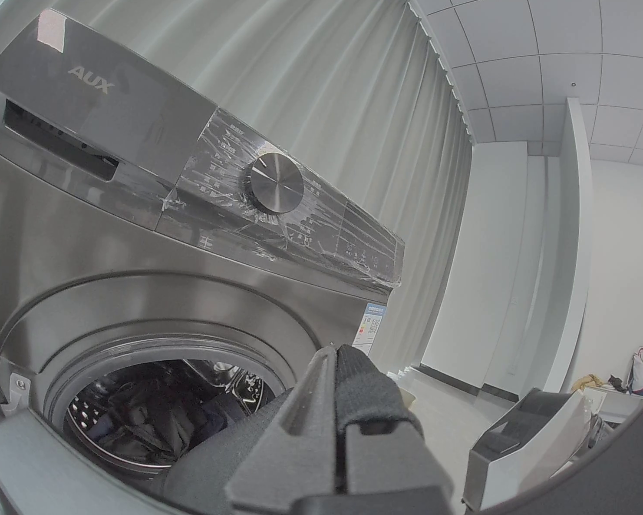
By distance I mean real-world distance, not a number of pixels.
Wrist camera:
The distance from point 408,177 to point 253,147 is 1355 mm.
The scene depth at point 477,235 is 2199 mm.
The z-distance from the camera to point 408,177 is 1323 mm.
